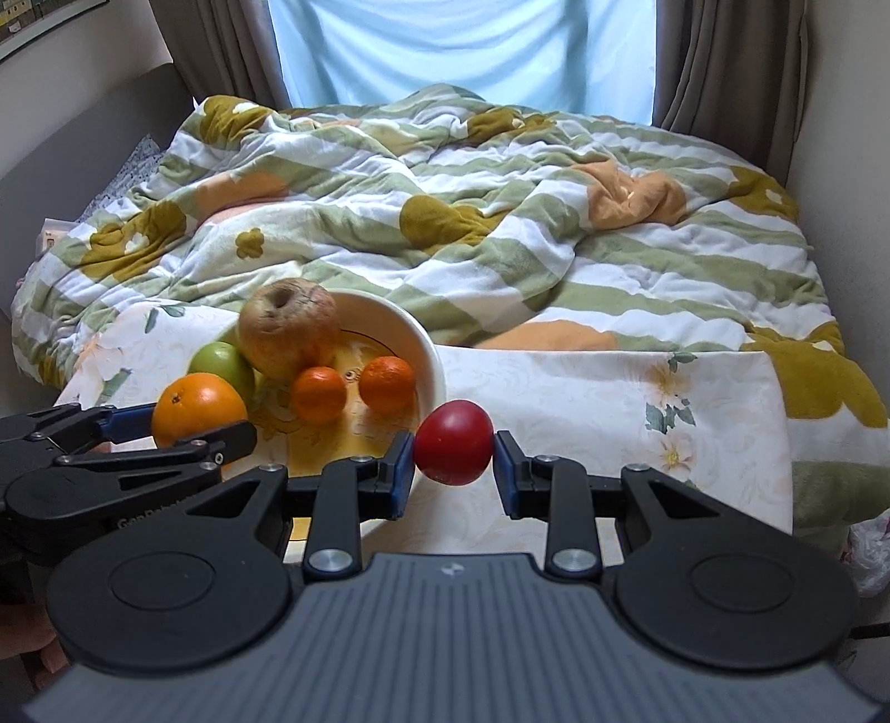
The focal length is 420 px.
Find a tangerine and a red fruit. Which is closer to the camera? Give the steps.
Tangerine: at (387, 382), depth ≈ 24.1 cm
Red fruit: at (455, 440), depth ≈ 13.2 cm
Compare the depths: 13.2 < 24.1
Answer: red fruit
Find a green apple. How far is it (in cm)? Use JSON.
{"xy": [217, 357], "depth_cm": 24.2}
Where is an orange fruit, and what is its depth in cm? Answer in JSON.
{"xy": [199, 402], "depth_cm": 18.1}
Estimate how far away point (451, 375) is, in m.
0.290
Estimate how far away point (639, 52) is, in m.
0.941
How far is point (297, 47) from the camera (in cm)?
116.9
